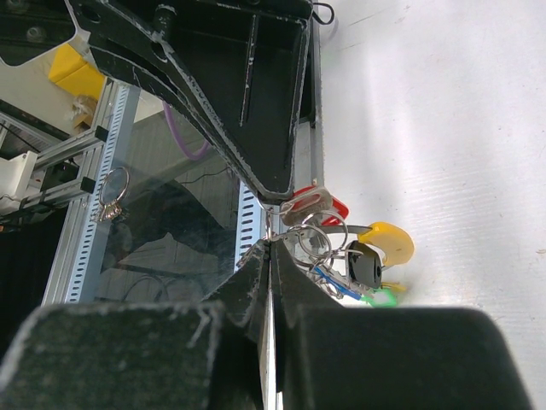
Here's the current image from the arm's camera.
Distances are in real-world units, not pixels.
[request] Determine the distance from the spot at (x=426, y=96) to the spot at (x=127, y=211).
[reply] 50.4 centimetres
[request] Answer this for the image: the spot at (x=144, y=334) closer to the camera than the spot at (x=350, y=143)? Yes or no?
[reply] Yes
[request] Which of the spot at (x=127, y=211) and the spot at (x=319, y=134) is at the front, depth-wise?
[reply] The spot at (x=319, y=134)
